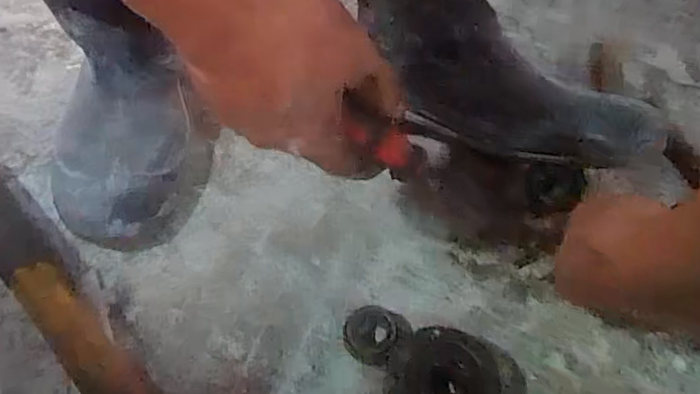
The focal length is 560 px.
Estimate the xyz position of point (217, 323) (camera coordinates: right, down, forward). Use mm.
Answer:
(-89, 86, 382)

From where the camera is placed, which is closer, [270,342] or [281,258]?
[270,342]

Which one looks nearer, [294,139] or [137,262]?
[294,139]

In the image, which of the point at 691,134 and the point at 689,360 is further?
the point at 691,134

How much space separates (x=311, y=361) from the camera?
366 millimetres

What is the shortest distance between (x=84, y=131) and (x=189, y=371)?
0.20 meters

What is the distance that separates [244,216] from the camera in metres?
0.43

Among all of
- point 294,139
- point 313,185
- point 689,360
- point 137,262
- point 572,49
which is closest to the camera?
point 294,139

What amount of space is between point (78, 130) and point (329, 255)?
0.22 meters

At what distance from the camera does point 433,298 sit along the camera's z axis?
15.53 inches

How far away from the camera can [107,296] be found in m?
0.39

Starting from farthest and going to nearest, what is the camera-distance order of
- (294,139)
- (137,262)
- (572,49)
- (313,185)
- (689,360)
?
(572,49) > (313,185) > (137,262) > (689,360) > (294,139)

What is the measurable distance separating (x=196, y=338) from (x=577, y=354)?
251 millimetres

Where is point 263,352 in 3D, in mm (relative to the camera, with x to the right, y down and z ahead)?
(-57, 102, 369)

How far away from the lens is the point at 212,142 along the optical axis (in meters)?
0.48

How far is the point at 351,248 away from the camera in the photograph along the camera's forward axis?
421 millimetres

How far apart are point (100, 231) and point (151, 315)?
6.7cm

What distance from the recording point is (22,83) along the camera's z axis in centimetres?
52.1

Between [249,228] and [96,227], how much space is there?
107mm

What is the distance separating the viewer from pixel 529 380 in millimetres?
358

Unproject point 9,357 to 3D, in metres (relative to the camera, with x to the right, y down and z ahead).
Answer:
(-0.220, 0.104, 0.364)

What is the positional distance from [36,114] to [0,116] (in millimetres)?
32

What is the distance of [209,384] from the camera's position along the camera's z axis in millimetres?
357
